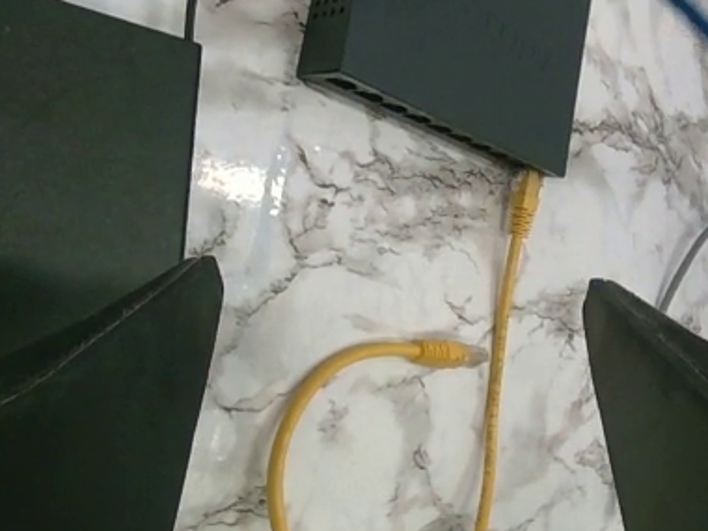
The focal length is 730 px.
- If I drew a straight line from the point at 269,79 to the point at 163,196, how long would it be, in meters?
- Around 0.083 meters.
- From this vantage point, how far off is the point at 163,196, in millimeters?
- I'd estimate 203 millimeters.
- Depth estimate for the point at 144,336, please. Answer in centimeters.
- About 11.6 centimeters.
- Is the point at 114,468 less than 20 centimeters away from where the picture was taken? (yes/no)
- Yes
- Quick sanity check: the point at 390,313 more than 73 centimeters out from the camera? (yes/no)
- No
